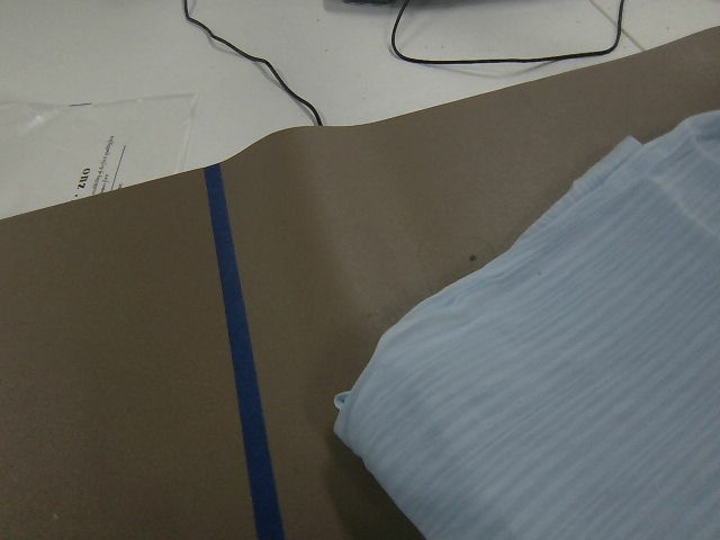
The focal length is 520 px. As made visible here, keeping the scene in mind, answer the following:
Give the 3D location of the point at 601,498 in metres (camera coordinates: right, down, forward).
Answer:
(0.088, 0.083, 0.191)

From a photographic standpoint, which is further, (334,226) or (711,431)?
(334,226)

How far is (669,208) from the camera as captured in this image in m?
0.268

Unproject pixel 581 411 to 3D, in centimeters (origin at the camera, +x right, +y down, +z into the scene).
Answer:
(8.8, 5.5, 21.0)

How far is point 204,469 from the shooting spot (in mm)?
217

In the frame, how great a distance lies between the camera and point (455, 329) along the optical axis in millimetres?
228

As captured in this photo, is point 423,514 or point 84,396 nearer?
point 423,514

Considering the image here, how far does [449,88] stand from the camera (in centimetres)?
50.6

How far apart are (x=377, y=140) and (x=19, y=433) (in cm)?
23.9

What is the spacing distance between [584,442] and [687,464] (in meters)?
0.038

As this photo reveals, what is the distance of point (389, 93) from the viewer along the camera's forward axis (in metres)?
0.509

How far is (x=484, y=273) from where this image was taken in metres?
0.249

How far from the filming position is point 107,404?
9.35 inches

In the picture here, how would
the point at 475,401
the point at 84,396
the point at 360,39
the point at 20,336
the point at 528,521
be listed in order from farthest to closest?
the point at 360,39
the point at 20,336
the point at 84,396
the point at 475,401
the point at 528,521

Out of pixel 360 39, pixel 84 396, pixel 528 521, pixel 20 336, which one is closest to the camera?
pixel 528 521

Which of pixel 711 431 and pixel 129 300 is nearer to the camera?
pixel 711 431

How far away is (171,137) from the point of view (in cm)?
50.0

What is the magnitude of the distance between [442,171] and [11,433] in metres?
0.250

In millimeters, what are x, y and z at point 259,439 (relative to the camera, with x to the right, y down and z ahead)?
(-43, 70, 222)

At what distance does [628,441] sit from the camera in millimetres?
203

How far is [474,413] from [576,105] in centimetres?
21.4

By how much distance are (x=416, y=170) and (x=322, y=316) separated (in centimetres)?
10.7

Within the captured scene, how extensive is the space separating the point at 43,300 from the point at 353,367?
0.170 metres
